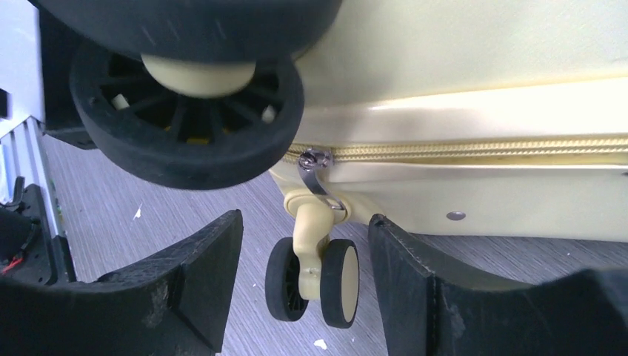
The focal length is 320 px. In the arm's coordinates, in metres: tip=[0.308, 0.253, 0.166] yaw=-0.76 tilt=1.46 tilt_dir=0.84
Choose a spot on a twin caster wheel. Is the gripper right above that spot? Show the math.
Twin caster wheel: at (338, 288)
Going straight down, the gripper lands at: (303, 220)
Gap right in the picture ≈ 0.007 m
Gap up in the picture ≈ -0.020 m
Picture right, in the arm's axes = (cos(yaw), sin(yaw)) = (cos(-0.76), sin(-0.76)) = (0.725, -0.689)
Picture up, in the arm's axes = (-sin(yaw), cos(yaw)) = (0.689, 0.725)
Move = gap right × picture right + gap up × picture up = 0.007 × (0.725, -0.689) + (-0.020) × (0.689, 0.725) = (-0.009, -0.019) m
Goal = tip + move = (0.308, 0.253) + (-0.009, -0.019) = (0.299, 0.234) m
Length of the move = √((-0.009)² + (-0.019)²) = 0.021 m
Lined up (within 0.02 m)? 0.021 ≥ 0.02, so no
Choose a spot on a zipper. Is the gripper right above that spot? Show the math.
Zipper: at (603, 150)
Going straight down, the gripper lands at: (303, 220)
Gap right in the picture ≈ 0.119 m
Gap up in the picture ≈ 0.005 m
Picture right, in the arm's axes = (cos(yaw), sin(yaw)) = (cos(-0.76), sin(-0.76)) = (0.725, -0.689)
Picture up, in the arm's axes = (-sin(yaw), cos(yaw)) = (0.689, 0.725)
Move = gap right × picture right + gap up × picture up = 0.119 × (0.725, -0.689) + 0.005 × (0.689, 0.725) = (0.090, -0.078) m
Goal = tip + move = (0.308, 0.253) + (0.090, -0.078) = (0.398, 0.175) m
Length of the move = √(0.090² + (-0.078)²) = 0.119 m
Lined up (within 0.02 m)? 0.119 ≥ 0.02, so no
